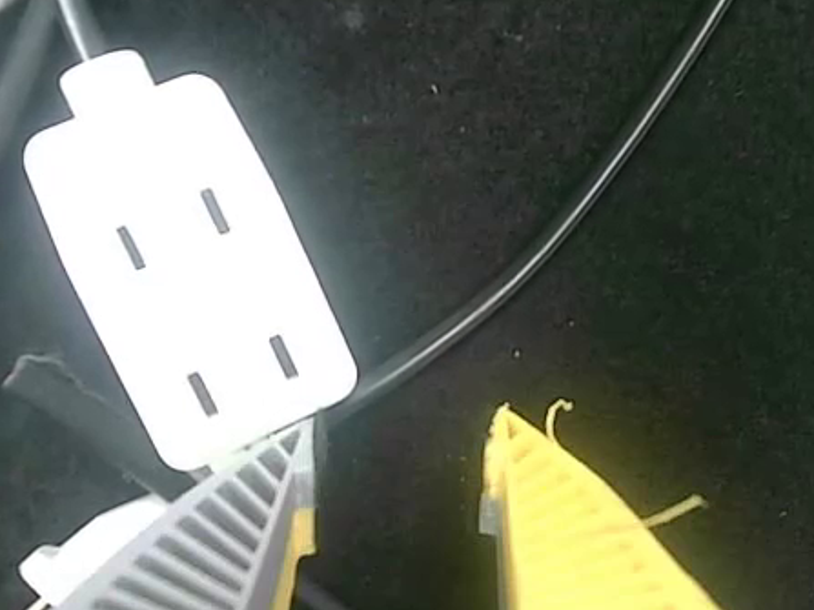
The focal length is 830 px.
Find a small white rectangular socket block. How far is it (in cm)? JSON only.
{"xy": [177, 241], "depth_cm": 10.9}
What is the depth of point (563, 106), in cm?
14.1
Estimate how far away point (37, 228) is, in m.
0.123
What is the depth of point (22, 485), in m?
0.125
